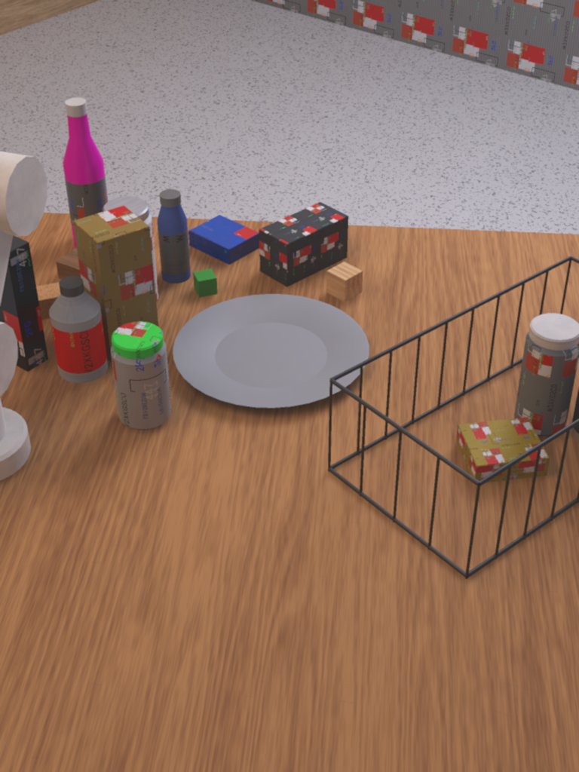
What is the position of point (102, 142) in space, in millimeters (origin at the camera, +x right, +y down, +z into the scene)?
(-600, -782, 3598)

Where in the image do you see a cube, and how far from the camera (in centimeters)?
(205, 283), 160.8 centimeters

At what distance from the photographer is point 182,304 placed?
5.267 ft

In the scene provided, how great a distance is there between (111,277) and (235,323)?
20.8cm

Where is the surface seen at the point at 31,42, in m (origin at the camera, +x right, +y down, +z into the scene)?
(-0.994, -1.322, 4.310)

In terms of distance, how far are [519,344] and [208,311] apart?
16.92 inches

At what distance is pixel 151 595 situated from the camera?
1.165m

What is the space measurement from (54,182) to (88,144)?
1817 millimetres

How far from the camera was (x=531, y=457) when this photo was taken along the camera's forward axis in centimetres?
129.3

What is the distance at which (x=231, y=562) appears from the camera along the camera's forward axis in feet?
3.946

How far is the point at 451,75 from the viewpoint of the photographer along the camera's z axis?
4037 millimetres

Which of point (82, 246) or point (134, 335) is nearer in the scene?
point (134, 335)

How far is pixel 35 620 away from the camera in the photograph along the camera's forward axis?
113.9 centimetres

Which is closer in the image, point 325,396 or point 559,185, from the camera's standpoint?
point 325,396

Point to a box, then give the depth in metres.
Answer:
[224, 239], 1.697 metres

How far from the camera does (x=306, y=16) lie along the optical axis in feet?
14.851

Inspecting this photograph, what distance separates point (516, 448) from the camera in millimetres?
1306

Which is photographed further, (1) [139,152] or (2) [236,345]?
(1) [139,152]

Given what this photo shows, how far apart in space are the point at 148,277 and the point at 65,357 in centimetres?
14.9
